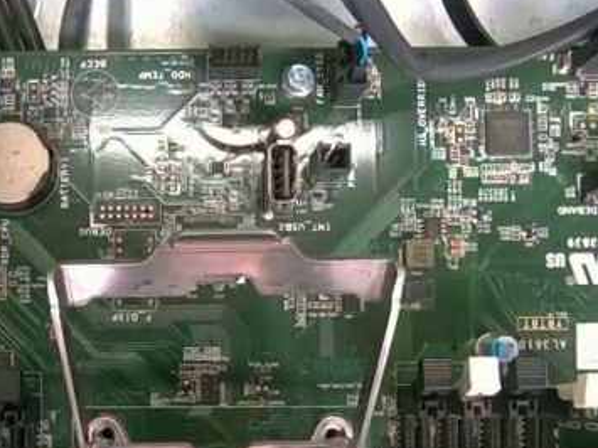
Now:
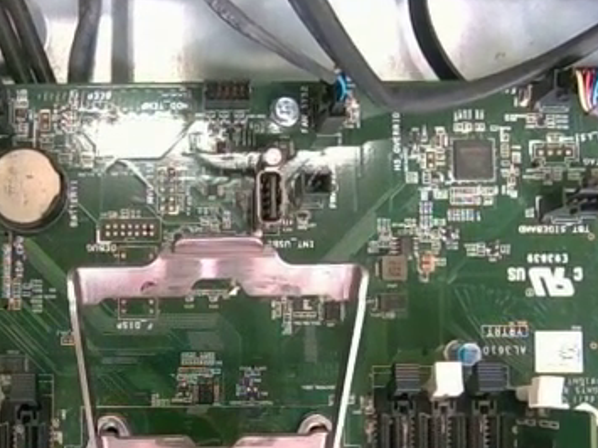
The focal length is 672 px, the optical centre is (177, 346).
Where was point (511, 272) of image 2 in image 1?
[549, 258]
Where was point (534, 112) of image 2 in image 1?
[575, 80]
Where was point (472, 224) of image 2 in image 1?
[506, 205]
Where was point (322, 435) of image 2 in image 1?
[343, 442]
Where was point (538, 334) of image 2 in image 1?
[579, 326]
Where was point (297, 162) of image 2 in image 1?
[311, 137]
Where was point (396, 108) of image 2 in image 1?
[423, 75]
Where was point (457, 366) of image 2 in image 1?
[493, 362]
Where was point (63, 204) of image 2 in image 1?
[52, 183]
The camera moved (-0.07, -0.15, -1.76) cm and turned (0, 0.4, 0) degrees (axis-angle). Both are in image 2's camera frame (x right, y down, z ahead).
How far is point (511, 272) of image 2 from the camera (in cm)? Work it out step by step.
In image 1: (549, 258)
Lens distortion: small
Corrected for the turn = (549, 258) rotated by (0, -0.4, 0) degrees = (543, 258)
Shift in x = 543 - 511 = 32 px
Pixels from centre = 543 - 177 = 366 px
Depth = (focal length · move right - pixels from centre · move ahead) / shift = (672 · (-0.07) - 366 · (-1.76)) / 32 = (-47.04 - (-644.16)) / 32 = 597.12 / 32 = 18.7 cm
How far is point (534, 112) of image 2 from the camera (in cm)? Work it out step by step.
In image 1: (575, 80)
Lens distortion: small
Corrected for the turn = (575, 80) rotated by (0, -0.4, 0) degrees = (569, 81)
Shift in x = 569 - 534 = 35 px
Pixels from centre = 569 - 177 = 392 px
Depth = (focal length · move right - pixels from centre · move ahead) / shift = (672 · (-0.07) - 392 · (-1.76)) / 35 = (-47.04 - (-689.92)) / 35 = 642.88 / 35 = 18.4 cm
